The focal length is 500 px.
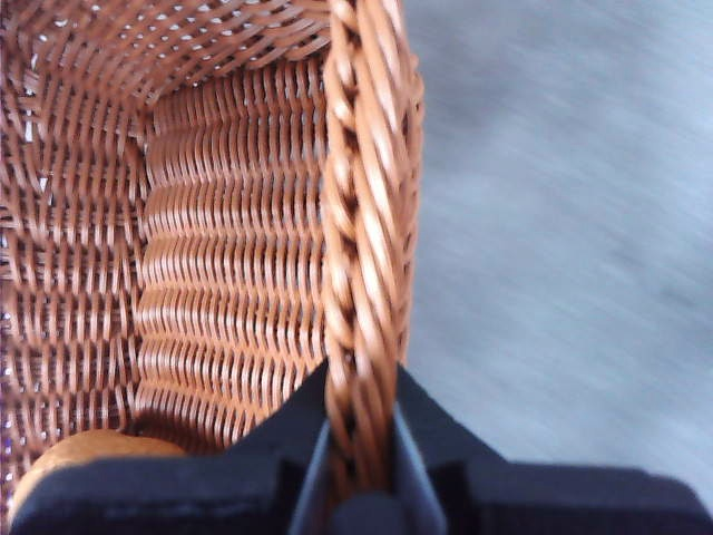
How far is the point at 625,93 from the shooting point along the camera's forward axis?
209mm

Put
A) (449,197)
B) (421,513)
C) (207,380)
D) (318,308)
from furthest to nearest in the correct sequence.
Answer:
(449,197), (207,380), (318,308), (421,513)

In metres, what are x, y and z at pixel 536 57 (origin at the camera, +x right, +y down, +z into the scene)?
(0.075, -0.092, 0.222)

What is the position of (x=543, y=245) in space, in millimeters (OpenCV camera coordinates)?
(78, -9, 220)

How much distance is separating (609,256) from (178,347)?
0.191m

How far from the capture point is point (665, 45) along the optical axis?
0.204 meters

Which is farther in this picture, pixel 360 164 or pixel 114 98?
pixel 114 98

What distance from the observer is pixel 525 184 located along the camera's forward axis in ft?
0.732

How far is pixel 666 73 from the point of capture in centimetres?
20.4

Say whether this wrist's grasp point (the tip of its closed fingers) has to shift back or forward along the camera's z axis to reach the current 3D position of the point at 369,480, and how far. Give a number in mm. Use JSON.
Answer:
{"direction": "back", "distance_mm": 39}

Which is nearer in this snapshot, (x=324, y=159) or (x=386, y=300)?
(x=386, y=300)

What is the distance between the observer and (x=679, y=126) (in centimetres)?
20.2

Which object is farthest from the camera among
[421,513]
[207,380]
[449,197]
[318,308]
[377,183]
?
[449,197]

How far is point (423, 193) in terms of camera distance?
9.44 inches

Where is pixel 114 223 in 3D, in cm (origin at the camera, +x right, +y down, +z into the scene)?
(-12.1, -2.0, 24.3)

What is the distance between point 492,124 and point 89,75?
0.185 metres

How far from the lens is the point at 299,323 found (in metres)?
0.193

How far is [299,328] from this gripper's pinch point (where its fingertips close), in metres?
0.064

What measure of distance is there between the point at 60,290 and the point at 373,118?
19.7cm

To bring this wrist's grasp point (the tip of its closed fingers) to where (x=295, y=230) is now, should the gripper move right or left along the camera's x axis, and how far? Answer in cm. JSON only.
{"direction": "left", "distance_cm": 2.7}

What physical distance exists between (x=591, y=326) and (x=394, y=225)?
0.149 meters

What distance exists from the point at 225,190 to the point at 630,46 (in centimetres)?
18.1

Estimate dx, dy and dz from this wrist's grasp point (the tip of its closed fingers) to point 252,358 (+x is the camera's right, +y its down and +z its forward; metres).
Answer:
(-0.046, 0.011, 0.069)

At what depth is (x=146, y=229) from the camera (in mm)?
247

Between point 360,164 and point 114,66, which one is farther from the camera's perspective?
point 114,66

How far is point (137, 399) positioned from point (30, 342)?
53 mm

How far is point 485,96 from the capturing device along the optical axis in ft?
0.753
